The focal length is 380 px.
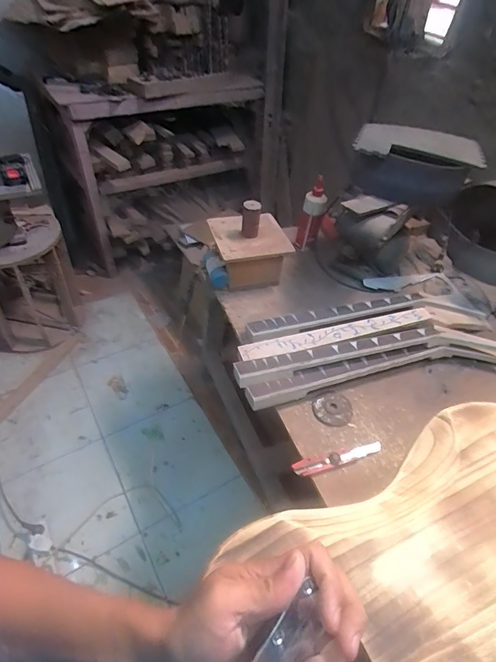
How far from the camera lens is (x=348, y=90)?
1.73 meters

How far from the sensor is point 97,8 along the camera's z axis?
55.14 inches

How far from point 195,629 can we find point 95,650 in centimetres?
9.0

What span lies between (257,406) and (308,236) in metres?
0.63

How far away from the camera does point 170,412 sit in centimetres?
160.5

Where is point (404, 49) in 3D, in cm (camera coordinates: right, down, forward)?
(50.4, -90.4, 123.0)

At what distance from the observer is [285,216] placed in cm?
222.7

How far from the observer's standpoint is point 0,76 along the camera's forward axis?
5.607ft

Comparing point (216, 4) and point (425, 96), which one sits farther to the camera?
point (216, 4)

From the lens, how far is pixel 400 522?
40.1cm

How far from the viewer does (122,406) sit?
5.289 feet

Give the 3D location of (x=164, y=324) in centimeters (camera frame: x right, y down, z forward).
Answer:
(-42.0, -3.1, 192.0)

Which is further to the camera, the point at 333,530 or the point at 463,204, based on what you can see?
the point at 463,204

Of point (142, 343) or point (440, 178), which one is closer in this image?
point (440, 178)

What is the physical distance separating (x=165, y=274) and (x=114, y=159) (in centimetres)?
70.7

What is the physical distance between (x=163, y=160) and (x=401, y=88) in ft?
3.60

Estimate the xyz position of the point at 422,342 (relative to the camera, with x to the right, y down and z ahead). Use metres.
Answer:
(0.414, 0.028, 0.910)

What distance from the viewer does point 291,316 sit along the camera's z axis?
0.99 metres

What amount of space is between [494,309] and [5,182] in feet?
5.19

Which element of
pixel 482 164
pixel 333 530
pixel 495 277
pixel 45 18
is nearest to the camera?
pixel 333 530

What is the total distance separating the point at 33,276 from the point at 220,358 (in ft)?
3.19

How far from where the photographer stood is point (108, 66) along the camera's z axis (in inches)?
61.52

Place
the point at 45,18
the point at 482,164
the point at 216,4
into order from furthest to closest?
1. the point at 216,4
2. the point at 45,18
3. the point at 482,164
